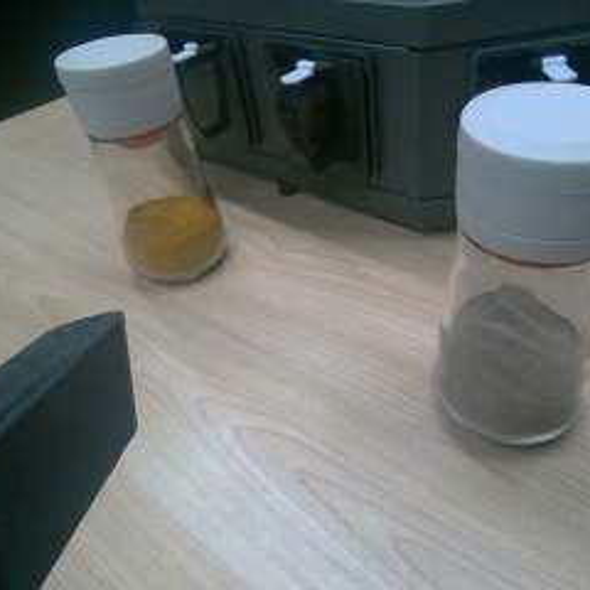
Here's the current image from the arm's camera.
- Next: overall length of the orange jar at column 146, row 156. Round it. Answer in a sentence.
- In the real world, the longest dimension of the orange jar at column 146, row 156 is about 14 cm.
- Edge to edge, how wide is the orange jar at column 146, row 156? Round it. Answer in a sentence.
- The width across the orange jar at column 146, row 156 works out to 5 cm.
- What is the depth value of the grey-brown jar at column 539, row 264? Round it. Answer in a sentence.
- From where the picture was taken, the grey-brown jar at column 539, row 264 is about 17 cm away.
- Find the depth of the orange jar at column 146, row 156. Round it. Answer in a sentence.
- The camera's distance to the orange jar at column 146, row 156 comes out to 29 cm.
